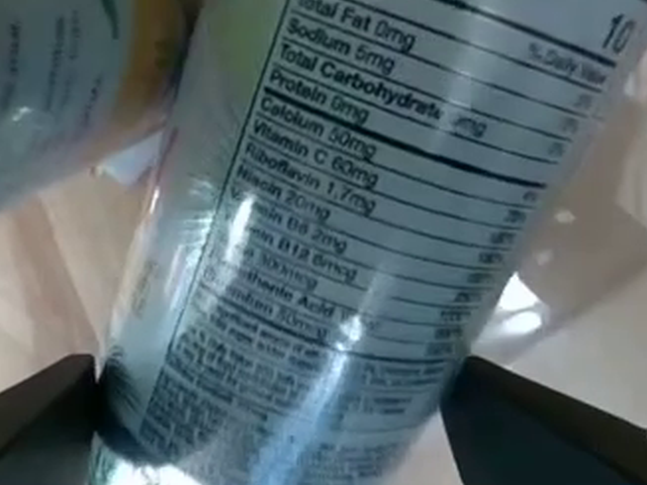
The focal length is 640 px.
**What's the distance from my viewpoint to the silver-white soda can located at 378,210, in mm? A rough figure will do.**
76 millimetres

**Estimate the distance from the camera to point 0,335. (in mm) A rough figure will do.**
142 millimetres

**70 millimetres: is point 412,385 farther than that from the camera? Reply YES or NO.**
YES

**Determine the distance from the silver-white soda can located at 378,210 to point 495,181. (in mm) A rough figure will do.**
14 millimetres

